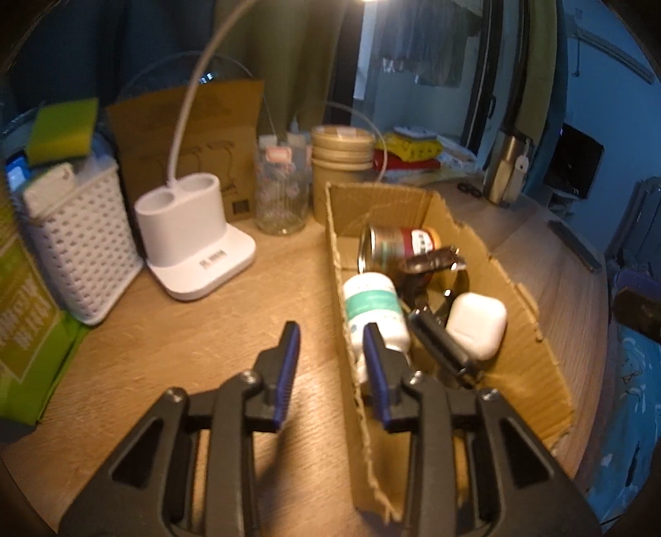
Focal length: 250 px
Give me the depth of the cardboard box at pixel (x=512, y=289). 14.6 cm
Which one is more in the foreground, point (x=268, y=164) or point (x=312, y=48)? point (x=268, y=164)
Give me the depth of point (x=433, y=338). 13.7 cm
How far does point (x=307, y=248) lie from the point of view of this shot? 26.8 cm
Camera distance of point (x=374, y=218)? 27.6 cm
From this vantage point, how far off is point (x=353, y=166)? 25.2 cm
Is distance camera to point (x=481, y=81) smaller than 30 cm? no
